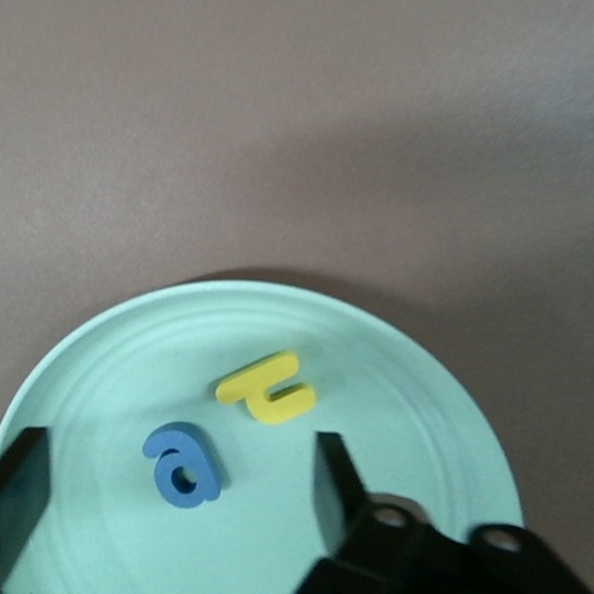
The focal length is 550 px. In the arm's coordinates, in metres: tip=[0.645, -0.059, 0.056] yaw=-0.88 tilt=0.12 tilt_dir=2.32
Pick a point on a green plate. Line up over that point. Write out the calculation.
Green plate: pixel (398, 425)
Where the gripper would land: (208, 400)
Gap right in the picture ≈ 0.073 m
Gap up in the picture ≈ -0.007 m
Picture right, in the arm's axes = (cos(yaw), sin(yaw)) = (cos(-0.88), sin(-0.88)) = (0.637, -0.771)
Picture up, in the arm's axes = (-sin(yaw), cos(yaw)) = (0.771, 0.637)
Move = gap right × picture right + gap up × picture up = 0.073 × (0.637, -0.771) + (-0.007) × (0.771, 0.637) = (0.041, -0.061) m
Goal = tip + move = (0.645, -0.059) + (0.041, -0.061) = (0.686, -0.120) m
Distance to move = √(0.041² + (-0.061)²) = 0.073 m
Lined up before the move (within 0.02 m)? 0.073 ≥ 0.02, so no
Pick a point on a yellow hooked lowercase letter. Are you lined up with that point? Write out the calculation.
Yellow hooked lowercase letter: pixel (265, 383)
Where the gripper would land: (208, 400)
Gap right in the picture ≈ 0.023 m
Gap up in the picture ≈ 0.011 m
Picture right, in the arm's axes = (cos(yaw), sin(yaw)) = (cos(-0.88), sin(-0.88)) = (0.637, -0.771)
Picture up, in the arm's axes = (-sin(yaw), cos(yaw)) = (0.771, 0.637)
Move = gap right × picture right + gap up × picture up = 0.023 × (0.637, -0.771) + 0.011 × (0.771, 0.637) = (0.023, -0.011) m
Goal = tip + move = (0.645, -0.059) + (0.023, -0.011) = (0.668, -0.070) m
Distance to move = √(0.023² + (-0.011)²) = 0.025 m
Lined up (within 0.02 m)? 0.025 ≥ 0.02, so no
